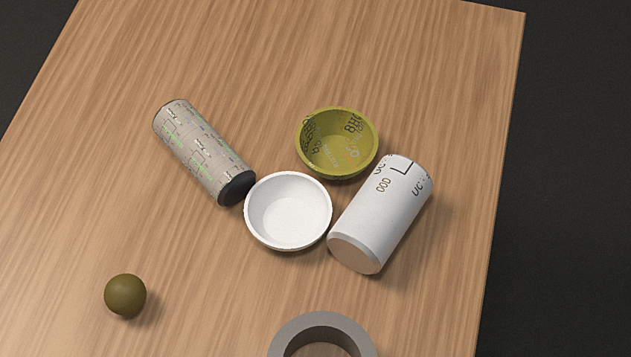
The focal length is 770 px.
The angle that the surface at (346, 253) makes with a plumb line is 0 degrees.
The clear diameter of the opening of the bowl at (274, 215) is 88mm.
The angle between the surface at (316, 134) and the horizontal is 60 degrees.
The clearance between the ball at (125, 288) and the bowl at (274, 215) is 122mm.
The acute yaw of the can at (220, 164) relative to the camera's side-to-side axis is 50 degrees.
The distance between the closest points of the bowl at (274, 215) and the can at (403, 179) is 7mm.
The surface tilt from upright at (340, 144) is 90 degrees.
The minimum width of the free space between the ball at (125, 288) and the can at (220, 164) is 116mm.
